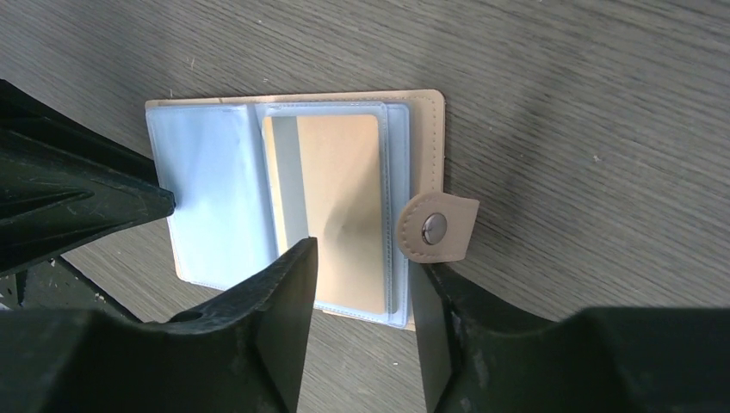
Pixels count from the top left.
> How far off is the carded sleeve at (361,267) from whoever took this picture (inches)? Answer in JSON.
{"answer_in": 6.4}
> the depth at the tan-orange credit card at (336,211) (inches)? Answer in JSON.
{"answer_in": 6.2}
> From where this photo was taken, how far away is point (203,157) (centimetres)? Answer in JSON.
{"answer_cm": 18.1}
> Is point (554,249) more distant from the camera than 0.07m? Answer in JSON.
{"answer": true}
